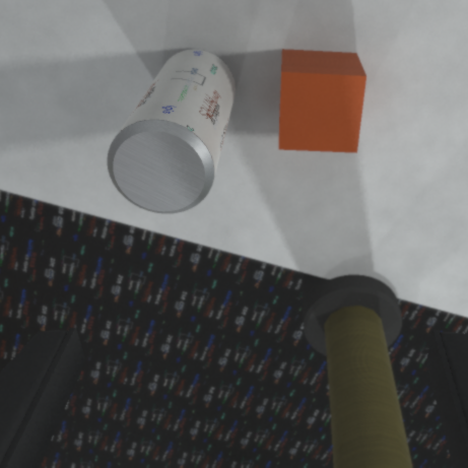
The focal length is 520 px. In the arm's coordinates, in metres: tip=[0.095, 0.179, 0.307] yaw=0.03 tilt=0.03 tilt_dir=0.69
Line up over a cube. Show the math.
Cube: at (321, 101)
Where the gripper would land: (275, 45)
Offset right in the image ≈ 0.028 m
Offset up in the image ≈ -0.021 m
Image right, in the arm's axes = (cos(yaw), sin(yaw)) = (cos(0.03), sin(0.03)) = (1.000, 0.030)
Image up, in the arm's axes = (-sin(yaw), cos(yaw)) = (-0.030, 1.000)
Move = offset right × image right + offset up × image up = 0.028 × (1.000, 0.030) + (-0.021) × (-0.030, 1.000) = (0.029, -0.020) m
Target = tip + move = (0.095, 0.179) + (0.029, -0.020) = (0.124, 0.159) m
Distance to move = √(0.029² + (-0.020)²) = 0.035 m
Lined up already (within 0.02 m)? 0.035 ≥ 0.02, so no
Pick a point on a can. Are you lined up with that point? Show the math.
Can: at (175, 135)
Where the gripper would land: (275, 45)
Offset right in the image ≈ -0.046 m
Offset up in the image ≈ -0.009 m
Image right, in the arm's axes = (cos(yaw), sin(yaw)) = (cos(0.03), sin(0.03)) = (1.000, 0.030)
Image up, in the arm's axes = (-sin(yaw), cos(yaw)) = (-0.030, 1.000)
Move = offset right × image right + offset up × image up = -0.046 × (1.000, 0.030) + (-0.009) × (-0.030, 1.000) = (-0.046, -0.010) m
Target = tip + move = (0.095, 0.179) + (-0.046, -0.010) = (0.049, 0.169) m
Distance to move = √((-0.046)² + (-0.010)²) = 0.047 m
Lined up (within 0.02 m)? 0.047 ≥ 0.02, so no
